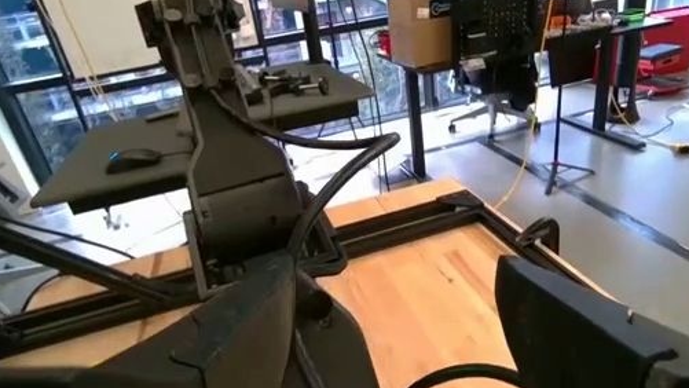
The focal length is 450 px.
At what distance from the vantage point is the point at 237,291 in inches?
3.32

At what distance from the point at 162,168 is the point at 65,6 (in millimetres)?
2218

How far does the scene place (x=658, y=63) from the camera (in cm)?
374.1

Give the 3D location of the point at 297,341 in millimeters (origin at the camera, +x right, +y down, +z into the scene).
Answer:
(-20, 63, 189)

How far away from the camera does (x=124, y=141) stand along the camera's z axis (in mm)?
1233

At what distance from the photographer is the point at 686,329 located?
1.52 meters

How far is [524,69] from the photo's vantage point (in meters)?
2.46

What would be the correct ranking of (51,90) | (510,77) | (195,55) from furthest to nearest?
(51,90), (510,77), (195,55)

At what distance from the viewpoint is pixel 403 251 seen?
69.3cm

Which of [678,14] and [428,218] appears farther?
[678,14]

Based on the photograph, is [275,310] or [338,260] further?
[338,260]

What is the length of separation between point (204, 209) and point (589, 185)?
2.74 m

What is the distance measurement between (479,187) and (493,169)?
0.27 meters

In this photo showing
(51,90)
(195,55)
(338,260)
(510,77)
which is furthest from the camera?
(51,90)

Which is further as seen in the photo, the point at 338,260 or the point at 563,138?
the point at 563,138

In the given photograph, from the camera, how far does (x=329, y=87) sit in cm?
111.5

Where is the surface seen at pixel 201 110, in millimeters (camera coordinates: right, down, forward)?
(-96, -56, 305)

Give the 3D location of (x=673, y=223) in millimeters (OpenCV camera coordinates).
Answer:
(1594, 144, 2089)

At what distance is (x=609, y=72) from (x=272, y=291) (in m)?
3.54

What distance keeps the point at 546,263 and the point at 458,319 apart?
0.15 meters

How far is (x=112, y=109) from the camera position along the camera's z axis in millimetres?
3004

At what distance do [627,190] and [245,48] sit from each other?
2542mm

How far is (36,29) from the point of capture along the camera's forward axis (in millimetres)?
2960
